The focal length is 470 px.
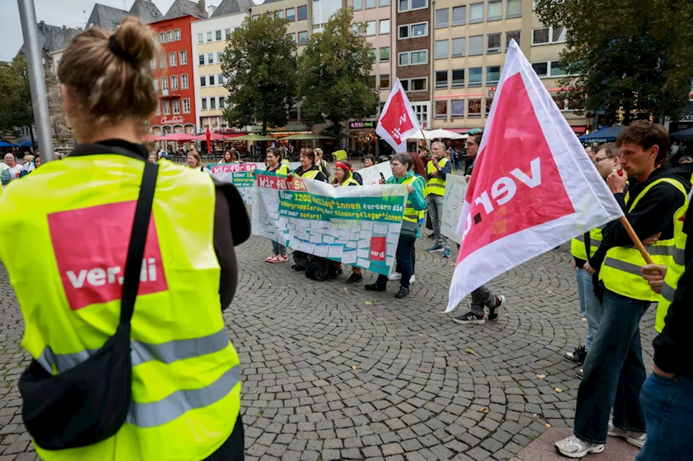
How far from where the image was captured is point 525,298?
6637 millimetres

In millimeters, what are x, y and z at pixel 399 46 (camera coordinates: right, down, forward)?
(5503, -19248, 48531)

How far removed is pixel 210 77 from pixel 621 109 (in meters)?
50.0

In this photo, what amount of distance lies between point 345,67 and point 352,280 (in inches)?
1520

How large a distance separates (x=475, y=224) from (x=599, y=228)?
226 centimetres

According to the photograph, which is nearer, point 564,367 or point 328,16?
point 564,367

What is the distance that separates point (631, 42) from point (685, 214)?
86.8 feet

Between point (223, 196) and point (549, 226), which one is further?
point (549, 226)

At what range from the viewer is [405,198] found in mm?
6449

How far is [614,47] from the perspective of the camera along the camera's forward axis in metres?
23.7

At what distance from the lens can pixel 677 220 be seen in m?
2.32

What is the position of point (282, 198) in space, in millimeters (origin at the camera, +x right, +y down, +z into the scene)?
(-1132, -578, 8281)

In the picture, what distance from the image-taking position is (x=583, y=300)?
4.76 metres

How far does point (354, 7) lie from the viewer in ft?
166

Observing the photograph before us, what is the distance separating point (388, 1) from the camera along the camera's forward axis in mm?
48469

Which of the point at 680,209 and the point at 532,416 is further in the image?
the point at 532,416

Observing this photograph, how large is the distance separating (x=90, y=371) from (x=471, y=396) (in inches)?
136

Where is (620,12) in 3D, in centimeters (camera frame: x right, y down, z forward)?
(884, -706, 1503)

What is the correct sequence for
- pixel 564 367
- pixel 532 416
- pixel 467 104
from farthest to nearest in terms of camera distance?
pixel 467 104, pixel 564 367, pixel 532 416

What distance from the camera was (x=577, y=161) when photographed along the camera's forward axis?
2.26 meters

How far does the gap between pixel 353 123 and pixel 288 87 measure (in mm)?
7887

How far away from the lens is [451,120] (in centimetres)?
4659

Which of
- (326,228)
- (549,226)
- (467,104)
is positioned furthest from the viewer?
(467,104)
